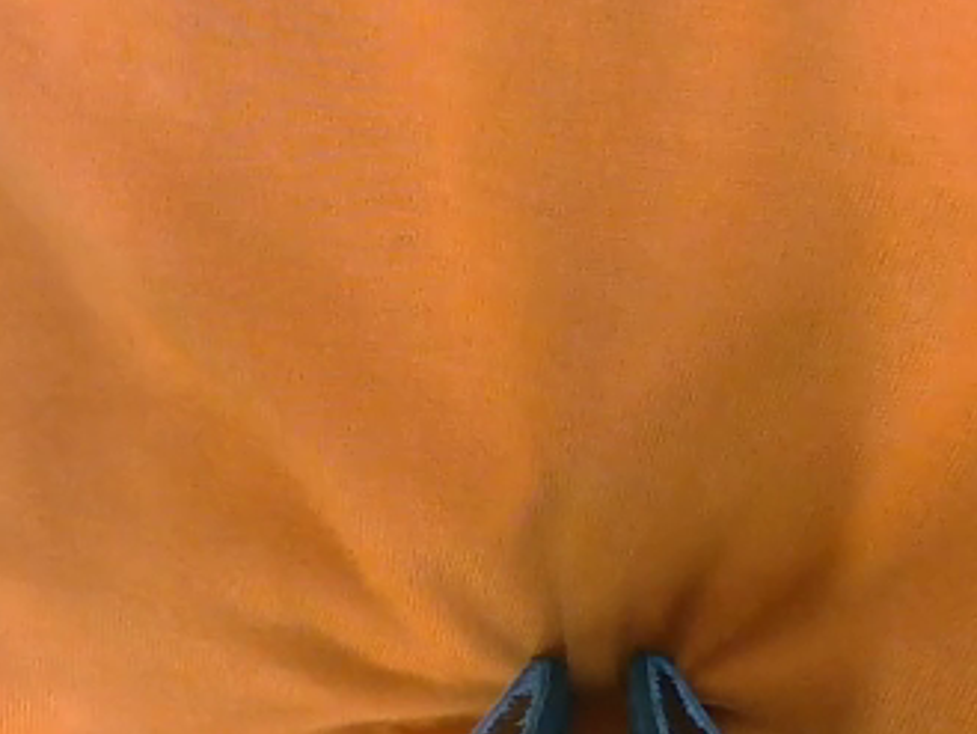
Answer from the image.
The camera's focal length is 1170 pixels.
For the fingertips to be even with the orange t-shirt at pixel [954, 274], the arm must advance 1 cm.
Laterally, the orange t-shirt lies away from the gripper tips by 4 cm to the right.
